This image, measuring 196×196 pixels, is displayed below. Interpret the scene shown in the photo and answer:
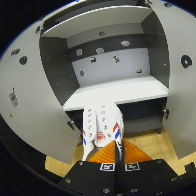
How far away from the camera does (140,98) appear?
0.35m

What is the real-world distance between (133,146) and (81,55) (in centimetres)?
67.6

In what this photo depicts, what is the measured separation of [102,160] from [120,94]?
1.236 feet

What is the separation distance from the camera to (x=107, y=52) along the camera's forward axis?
549 mm

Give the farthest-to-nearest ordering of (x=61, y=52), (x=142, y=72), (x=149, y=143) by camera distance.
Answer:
1. (x=142, y=72)
2. (x=61, y=52)
3. (x=149, y=143)

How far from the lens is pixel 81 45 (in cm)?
53.1

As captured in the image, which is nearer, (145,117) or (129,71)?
(145,117)

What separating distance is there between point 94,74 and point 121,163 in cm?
66.3

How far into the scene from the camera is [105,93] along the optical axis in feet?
1.60

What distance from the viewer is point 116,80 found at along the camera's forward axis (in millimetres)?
613

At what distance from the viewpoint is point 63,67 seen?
0.54 m

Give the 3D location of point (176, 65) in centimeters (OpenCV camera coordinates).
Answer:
(26.8, -14.1, 19.1)

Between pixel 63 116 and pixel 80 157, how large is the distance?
1.157 feet

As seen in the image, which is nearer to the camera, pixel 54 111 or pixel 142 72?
pixel 54 111

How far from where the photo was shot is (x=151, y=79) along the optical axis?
1.616 feet

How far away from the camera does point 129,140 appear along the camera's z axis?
458 mm

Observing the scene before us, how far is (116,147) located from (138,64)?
66.9 cm

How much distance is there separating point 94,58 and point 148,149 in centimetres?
77.7

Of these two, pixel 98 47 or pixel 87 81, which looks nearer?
pixel 98 47

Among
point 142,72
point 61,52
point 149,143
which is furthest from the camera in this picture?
point 142,72

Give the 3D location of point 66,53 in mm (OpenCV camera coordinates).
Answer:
(-258, -364, 540)

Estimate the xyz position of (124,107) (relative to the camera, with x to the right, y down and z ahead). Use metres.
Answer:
(0.192, 0.078, 0.608)

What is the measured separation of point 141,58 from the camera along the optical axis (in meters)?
0.54
